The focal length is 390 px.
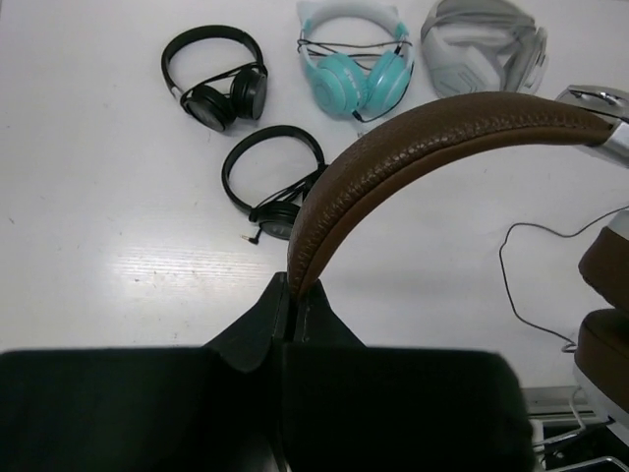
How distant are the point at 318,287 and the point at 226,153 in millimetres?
485

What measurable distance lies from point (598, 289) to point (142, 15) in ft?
2.217

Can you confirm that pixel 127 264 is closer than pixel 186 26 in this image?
Yes

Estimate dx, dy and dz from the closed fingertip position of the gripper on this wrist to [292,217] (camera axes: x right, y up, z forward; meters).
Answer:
(-0.023, 0.045, 0.356)

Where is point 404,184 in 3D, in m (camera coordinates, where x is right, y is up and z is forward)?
(0.024, 0.015, 0.103)

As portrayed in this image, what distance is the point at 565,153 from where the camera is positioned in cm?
65.7

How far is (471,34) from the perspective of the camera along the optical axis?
0.605 metres

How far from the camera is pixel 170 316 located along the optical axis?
52.4cm

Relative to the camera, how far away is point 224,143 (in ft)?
1.876

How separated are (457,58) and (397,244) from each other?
285 millimetres

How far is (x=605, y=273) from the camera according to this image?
0.157 meters

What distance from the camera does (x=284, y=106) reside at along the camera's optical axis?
1.951 ft

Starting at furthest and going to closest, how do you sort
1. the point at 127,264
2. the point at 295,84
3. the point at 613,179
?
the point at 613,179 > the point at 295,84 > the point at 127,264

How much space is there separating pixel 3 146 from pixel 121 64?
0.648 feet

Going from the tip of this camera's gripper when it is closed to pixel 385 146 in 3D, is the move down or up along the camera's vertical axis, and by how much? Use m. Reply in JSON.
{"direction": "up", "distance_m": 0.042}

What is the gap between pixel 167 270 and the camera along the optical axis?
0.533 m

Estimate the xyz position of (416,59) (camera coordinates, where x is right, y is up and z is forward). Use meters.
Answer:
(0.170, 0.301, 0.641)

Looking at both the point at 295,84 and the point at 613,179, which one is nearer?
the point at 295,84

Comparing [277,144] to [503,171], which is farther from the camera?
[503,171]

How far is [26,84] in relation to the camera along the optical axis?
0.543 m

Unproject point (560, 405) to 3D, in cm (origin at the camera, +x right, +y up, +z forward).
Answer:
(37.8, -25.5, 58.6)

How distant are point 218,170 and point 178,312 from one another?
0.209m

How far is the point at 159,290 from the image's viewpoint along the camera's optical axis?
20.75 inches

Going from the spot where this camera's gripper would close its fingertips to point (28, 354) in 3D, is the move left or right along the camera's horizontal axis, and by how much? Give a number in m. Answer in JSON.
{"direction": "left", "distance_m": 0.019}

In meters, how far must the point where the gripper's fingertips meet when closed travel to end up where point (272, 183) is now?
0.437

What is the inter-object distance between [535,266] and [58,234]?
71.0cm

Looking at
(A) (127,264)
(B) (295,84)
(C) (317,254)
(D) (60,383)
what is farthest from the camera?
(B) (295,84)
